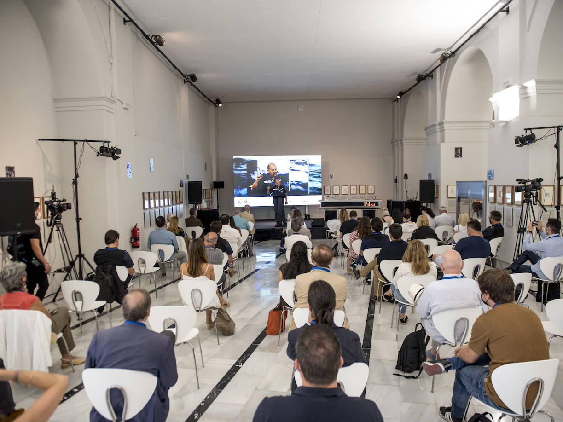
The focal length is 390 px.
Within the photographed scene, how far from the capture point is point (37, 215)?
221 inches

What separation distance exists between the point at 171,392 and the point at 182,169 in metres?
8.94

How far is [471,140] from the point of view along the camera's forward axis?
11.3 meters

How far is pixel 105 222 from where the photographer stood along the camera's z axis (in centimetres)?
693

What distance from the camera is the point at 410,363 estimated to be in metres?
3.63

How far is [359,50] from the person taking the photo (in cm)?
982

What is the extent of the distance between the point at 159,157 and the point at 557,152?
27.3 feet

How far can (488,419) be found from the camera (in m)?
2.49

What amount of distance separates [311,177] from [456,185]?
6473 mm

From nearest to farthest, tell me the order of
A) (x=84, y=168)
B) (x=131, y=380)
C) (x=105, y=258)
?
(x=131, y=380)
(x=105, y=258)
(x=84, y=168)

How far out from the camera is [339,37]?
8.87 meters

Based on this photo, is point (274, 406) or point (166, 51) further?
point (166, 51)

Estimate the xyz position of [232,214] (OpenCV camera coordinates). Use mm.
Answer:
(-2134, 158, 16723)

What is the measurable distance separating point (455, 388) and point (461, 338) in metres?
0.54

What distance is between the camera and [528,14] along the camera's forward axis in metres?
6.91

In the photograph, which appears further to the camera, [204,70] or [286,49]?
[204,70]

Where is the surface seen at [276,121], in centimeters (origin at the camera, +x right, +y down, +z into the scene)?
(-21, -379, 1636)

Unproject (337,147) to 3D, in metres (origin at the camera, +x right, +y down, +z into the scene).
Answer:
(2.37, -2.70, 16.28)

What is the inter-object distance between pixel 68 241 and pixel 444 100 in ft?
33.1

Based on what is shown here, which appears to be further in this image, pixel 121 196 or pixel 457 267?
pixel 121 196

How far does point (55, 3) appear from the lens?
5.98 m

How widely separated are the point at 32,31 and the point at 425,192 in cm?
1030

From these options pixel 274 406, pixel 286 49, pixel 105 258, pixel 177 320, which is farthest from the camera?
pixel 286 49
